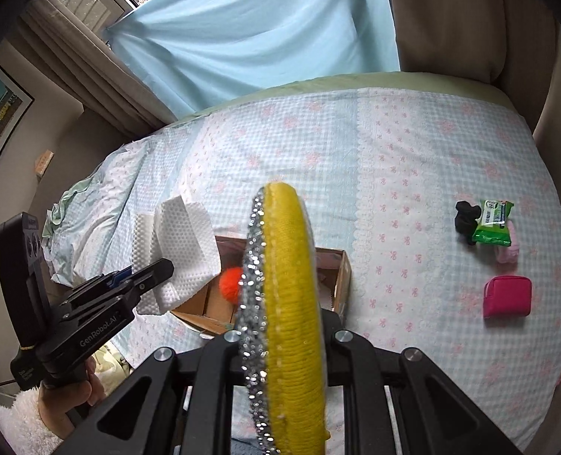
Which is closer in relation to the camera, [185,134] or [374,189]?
[374,189]

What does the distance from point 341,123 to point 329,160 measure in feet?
0.408

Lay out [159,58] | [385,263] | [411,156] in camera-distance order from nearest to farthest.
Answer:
[385,263], [411,156], [159,58]

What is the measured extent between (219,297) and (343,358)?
1.485 feet

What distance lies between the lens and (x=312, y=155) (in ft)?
1.763

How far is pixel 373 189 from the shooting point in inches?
17.36

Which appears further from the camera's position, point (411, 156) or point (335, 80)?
point (335, 80)

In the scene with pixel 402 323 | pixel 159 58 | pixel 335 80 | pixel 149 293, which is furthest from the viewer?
pixel 159 58

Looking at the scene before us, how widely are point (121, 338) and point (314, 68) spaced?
1306 millimetres

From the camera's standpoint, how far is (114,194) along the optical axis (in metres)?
0.842

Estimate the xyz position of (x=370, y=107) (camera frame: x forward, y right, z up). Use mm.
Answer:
(521, 241, 327)

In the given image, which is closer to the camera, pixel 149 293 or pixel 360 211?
pixel 149 293

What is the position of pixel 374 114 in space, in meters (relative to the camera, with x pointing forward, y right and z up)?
(0.508, 0.242, 0.298)

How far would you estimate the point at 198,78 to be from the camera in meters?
0.967

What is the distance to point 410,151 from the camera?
42.8 cm

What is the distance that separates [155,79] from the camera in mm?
960

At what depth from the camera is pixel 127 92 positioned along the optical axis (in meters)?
0.806

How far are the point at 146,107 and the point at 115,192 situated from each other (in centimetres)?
49.0

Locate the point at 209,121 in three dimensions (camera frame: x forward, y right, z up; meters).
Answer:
(0.811, -0.284, 0.421)

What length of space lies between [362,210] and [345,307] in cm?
19.3

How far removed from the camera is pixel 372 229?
413 millimetres

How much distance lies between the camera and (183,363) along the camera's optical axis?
0.067 meters

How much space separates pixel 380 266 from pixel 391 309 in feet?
0.269
